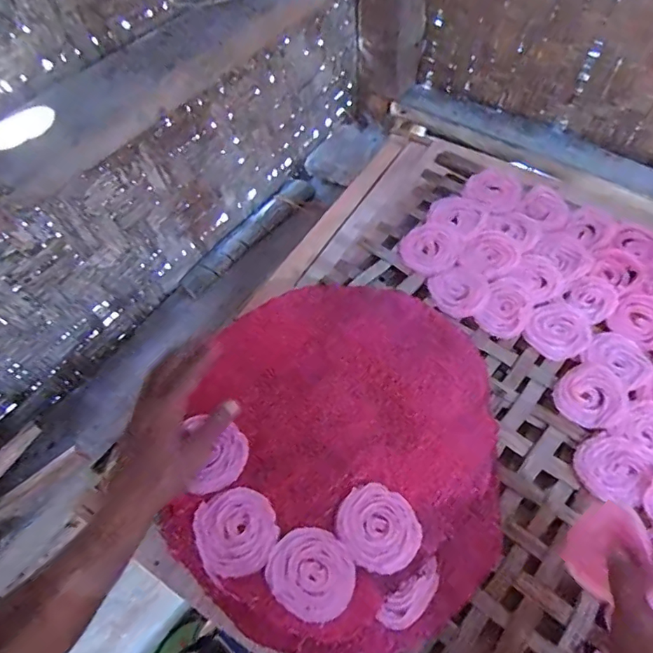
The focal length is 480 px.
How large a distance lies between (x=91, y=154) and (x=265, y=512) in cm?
38.2

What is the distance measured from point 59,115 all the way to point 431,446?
0.489 metres

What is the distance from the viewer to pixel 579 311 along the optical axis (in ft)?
1.874

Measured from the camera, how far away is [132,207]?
65.7cm

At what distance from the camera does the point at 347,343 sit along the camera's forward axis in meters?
0.546

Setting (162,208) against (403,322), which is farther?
(162,208)

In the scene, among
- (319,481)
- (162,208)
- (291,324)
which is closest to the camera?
(319,481)

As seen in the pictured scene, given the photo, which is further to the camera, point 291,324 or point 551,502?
point 291,324

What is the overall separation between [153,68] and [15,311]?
0.332 meters

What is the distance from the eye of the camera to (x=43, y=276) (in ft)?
1.958

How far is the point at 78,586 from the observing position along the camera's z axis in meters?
0.370

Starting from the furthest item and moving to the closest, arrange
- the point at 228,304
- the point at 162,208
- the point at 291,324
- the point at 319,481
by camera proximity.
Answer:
the point at 228,304 → the point at 162,208 → the point at 291,324 → the point at 319,481

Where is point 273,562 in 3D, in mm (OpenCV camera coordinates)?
(-46, 207, 419)

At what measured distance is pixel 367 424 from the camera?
1.648ft

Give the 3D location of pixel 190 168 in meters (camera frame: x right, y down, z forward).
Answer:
(-0.198, -0.231, 0.700)

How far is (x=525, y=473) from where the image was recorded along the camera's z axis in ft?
1.601

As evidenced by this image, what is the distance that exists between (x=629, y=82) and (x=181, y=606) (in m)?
1.350

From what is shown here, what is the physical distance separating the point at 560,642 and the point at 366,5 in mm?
932

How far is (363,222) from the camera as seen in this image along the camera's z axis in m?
0.712

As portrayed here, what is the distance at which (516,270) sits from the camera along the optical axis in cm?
59.6

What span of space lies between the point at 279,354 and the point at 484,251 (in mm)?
297

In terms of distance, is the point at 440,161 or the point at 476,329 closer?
the point at 476,329

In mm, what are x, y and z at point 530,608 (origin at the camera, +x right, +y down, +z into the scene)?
(181, 251, 426)
